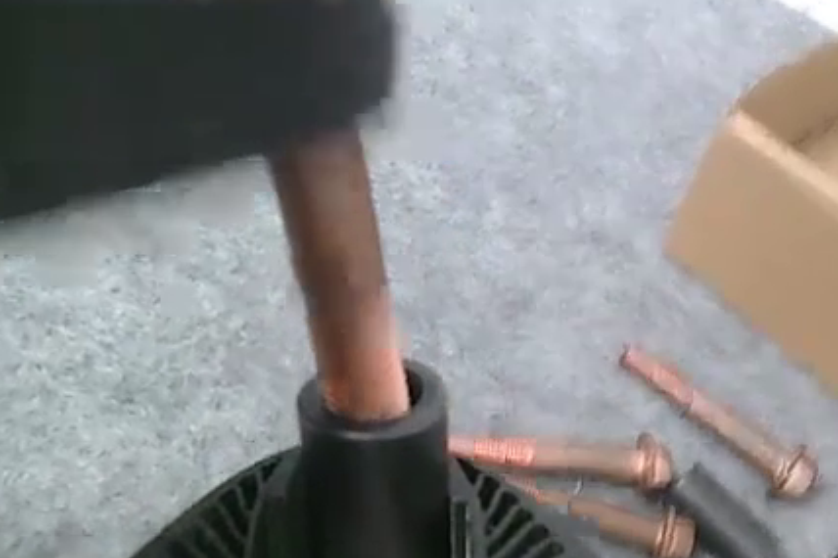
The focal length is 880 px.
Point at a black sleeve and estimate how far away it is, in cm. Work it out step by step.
Location: (376, 513)
Opposite edges: (307, 512), (451, 502)
Span in pixels = √((451 − 307)² + (512 − 502)²) = 144 px
Actual span ≈ 2.0 cm
Depth = focal length × actual span / span in pixels = 880 × 2.0 / 144 = 12.2 cm
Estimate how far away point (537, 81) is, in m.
0.411
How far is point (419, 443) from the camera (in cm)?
11.3
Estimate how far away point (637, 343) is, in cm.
32.6
